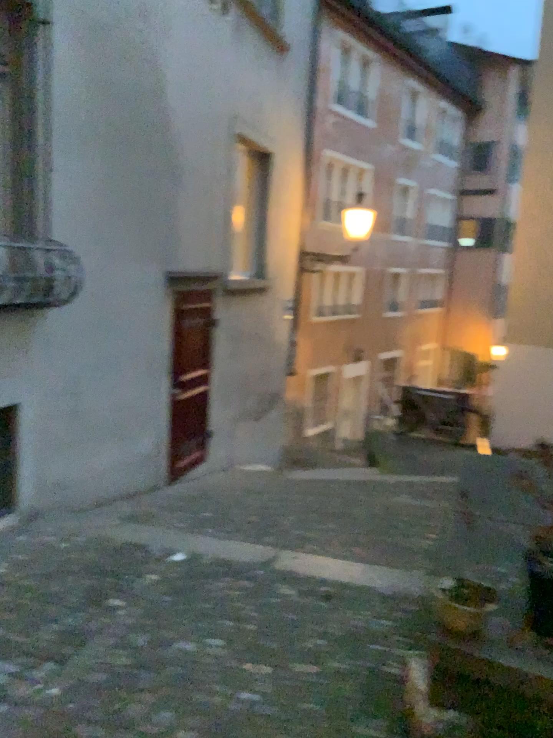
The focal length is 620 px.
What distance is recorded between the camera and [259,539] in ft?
14.6

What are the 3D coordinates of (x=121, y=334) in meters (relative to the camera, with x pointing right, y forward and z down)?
(-1.20, 4.79, -0.21)

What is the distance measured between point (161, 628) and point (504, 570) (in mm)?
1511

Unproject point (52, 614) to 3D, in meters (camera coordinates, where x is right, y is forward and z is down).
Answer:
(-1.01, 2.78, 1.14)

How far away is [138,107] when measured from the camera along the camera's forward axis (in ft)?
14.8

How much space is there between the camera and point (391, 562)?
13.4ft

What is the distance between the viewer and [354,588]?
3459 mm

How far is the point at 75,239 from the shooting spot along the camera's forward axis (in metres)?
4.21

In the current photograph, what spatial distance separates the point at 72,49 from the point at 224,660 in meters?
3.64

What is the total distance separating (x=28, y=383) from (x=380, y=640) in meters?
2.79

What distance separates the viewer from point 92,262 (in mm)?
4375

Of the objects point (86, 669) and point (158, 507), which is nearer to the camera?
point (86, 669)

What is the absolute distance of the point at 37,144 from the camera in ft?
12.8

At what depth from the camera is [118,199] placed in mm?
4477

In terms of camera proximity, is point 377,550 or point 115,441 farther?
point 115,441

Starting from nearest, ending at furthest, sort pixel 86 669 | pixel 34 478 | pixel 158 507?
1. pixel 86 669
2. pixel 34 478
3. pixel 158 507

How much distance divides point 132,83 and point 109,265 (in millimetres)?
1302

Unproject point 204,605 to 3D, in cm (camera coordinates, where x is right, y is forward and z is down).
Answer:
(-35, 304, 120)

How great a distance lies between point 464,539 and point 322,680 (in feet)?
2.57

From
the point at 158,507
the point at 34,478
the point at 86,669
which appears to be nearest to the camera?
the point at 86,669

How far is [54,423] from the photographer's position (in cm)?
437

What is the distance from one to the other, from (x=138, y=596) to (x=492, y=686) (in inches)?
70.6
